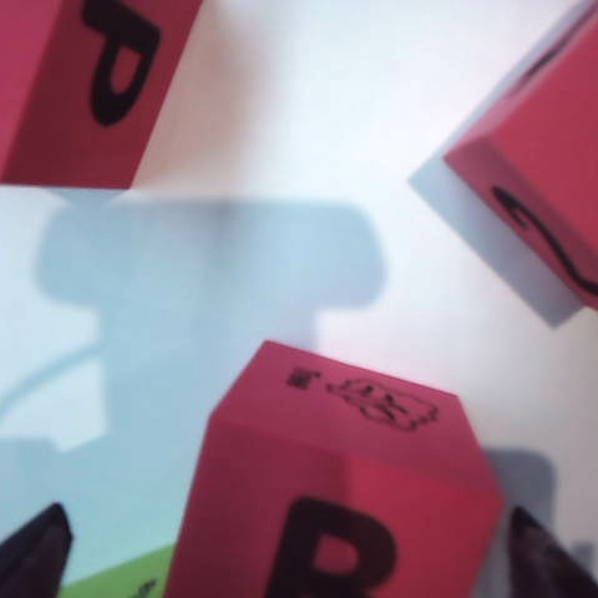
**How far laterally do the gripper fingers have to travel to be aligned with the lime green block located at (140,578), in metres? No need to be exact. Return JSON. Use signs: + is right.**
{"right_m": -0.04}

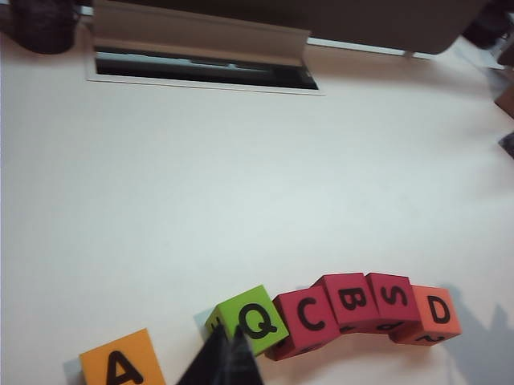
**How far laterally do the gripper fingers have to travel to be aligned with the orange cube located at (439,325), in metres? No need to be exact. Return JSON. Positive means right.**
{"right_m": 0.19}

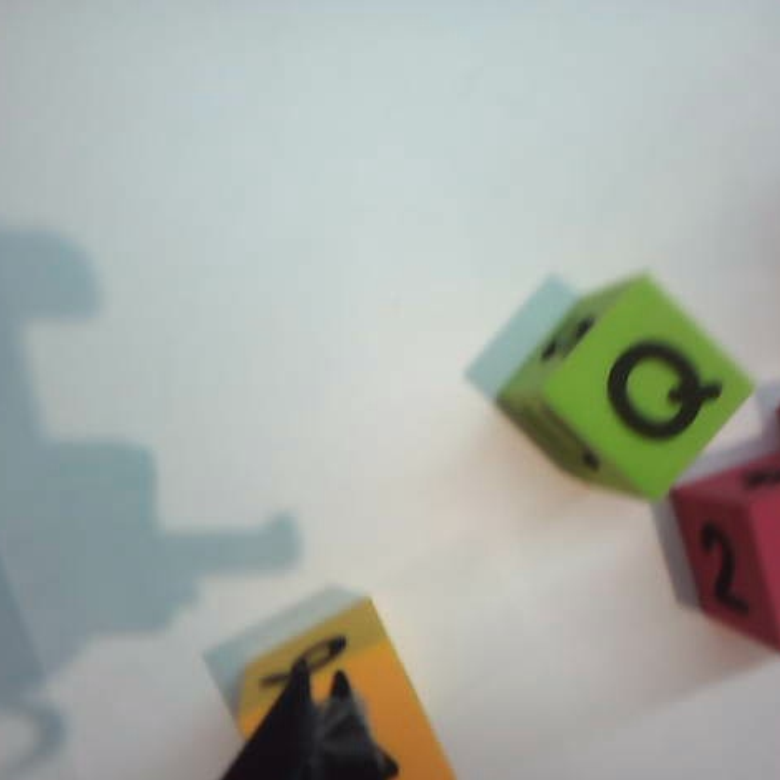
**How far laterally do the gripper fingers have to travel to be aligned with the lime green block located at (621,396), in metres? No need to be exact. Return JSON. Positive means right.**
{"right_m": 0.08}

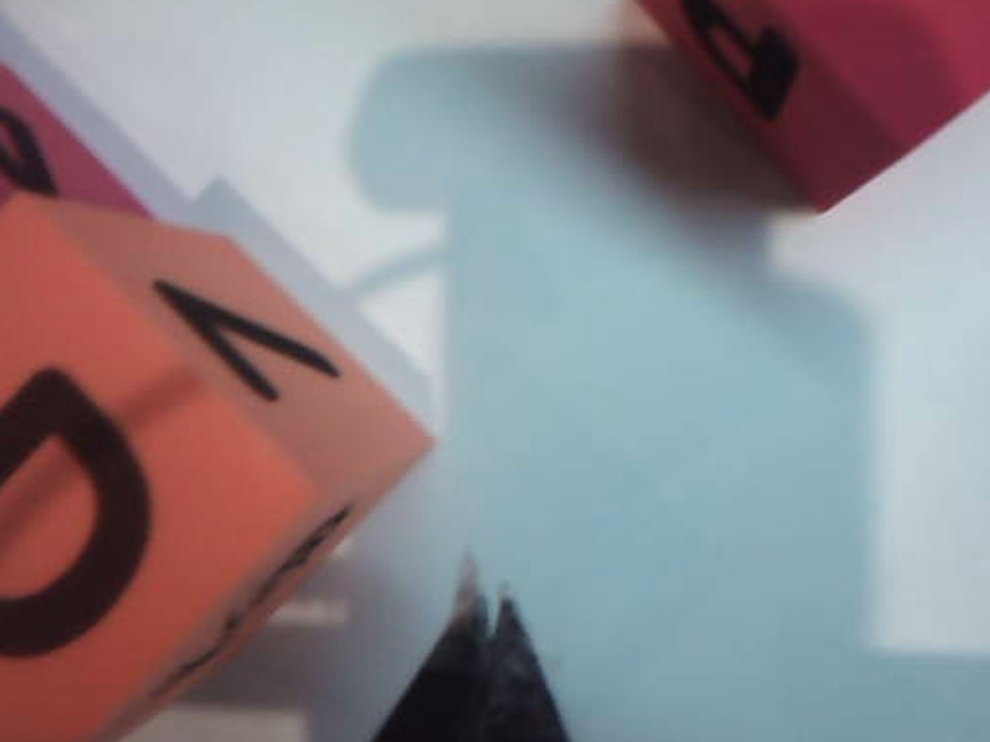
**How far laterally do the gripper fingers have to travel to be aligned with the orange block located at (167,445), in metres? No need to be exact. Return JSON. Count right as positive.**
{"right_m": -0.04}

